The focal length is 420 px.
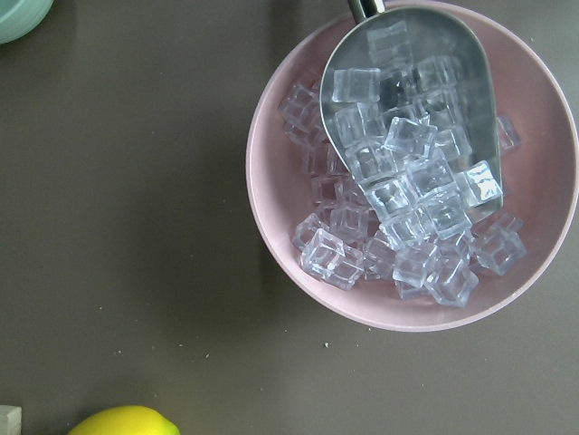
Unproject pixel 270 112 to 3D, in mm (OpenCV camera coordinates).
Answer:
(-12, -66, 269)

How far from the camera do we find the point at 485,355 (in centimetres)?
33.9

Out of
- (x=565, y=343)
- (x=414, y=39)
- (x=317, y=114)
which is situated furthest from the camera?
(x=565, y=343)

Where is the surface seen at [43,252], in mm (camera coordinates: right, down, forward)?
(-208, 31, 352)

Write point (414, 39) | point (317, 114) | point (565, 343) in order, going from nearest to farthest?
point (414, 39), point (317, 114), point (565, 343)

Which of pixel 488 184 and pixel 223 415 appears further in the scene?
pixel 223 415

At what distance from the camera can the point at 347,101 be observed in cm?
26.1

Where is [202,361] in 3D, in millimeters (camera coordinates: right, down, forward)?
(-72, 120, 346)

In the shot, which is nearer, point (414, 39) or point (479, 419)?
point (414, 39)

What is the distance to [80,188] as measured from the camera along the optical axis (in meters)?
0.35

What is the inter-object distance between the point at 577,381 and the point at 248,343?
27.0 cm

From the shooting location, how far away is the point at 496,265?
26.5cm

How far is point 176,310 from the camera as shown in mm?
348

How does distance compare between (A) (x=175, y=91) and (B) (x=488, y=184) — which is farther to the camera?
(A) (x=175, y=91)

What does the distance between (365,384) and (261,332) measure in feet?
0.31

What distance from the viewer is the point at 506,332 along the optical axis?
340 millimetres

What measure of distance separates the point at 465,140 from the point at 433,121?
2.2cm

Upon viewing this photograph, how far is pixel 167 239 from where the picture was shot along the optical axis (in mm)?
350

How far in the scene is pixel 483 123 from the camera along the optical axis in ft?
0.82

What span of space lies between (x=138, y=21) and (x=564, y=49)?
14.13 inches

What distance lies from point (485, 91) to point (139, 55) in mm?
274

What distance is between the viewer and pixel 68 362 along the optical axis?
0.35 m

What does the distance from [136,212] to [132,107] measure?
0.09 metres
